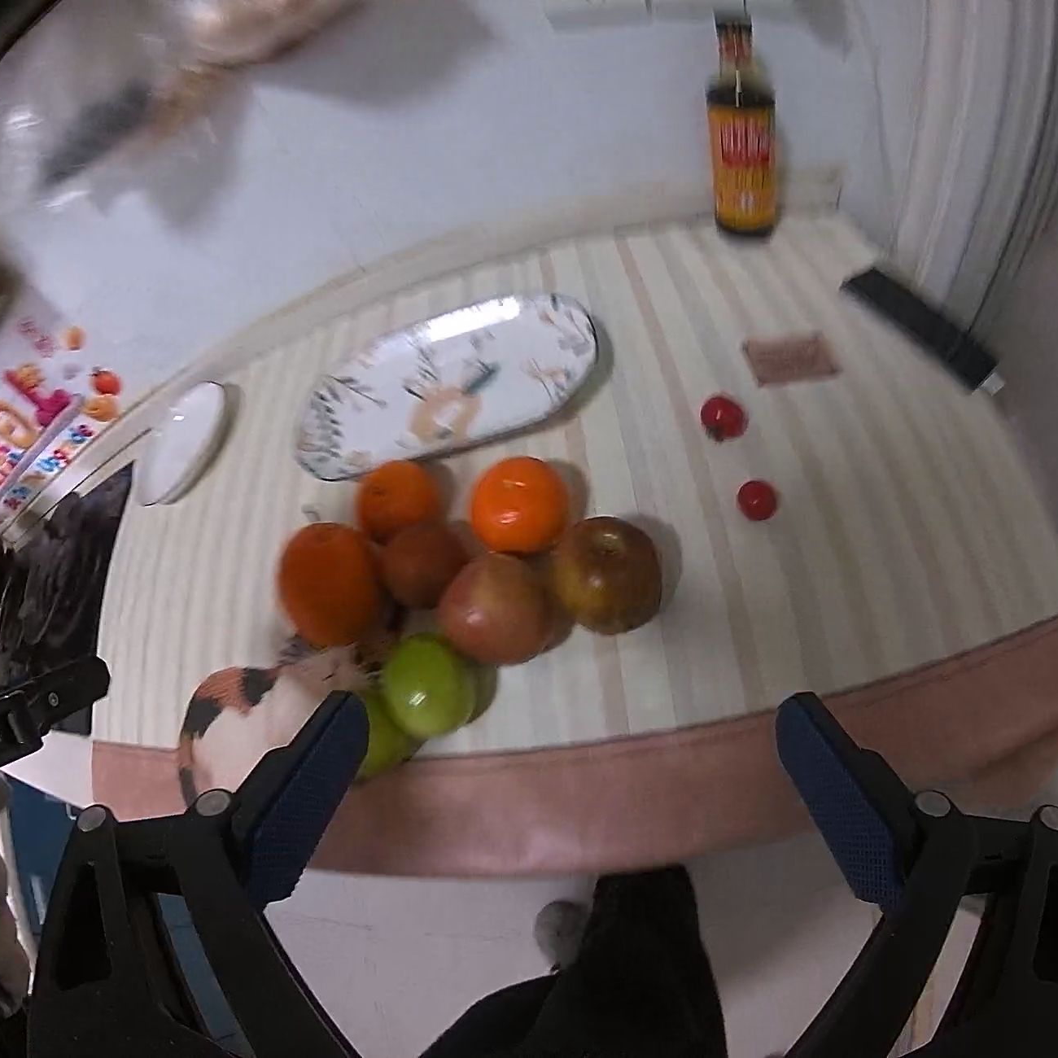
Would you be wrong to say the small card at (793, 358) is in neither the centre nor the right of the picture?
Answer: Yes.
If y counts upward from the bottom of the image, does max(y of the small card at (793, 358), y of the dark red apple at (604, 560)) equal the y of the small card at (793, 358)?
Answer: Yes.
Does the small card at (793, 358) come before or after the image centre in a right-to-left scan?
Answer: Before.
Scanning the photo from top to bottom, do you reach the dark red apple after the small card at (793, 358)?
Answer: Yes.
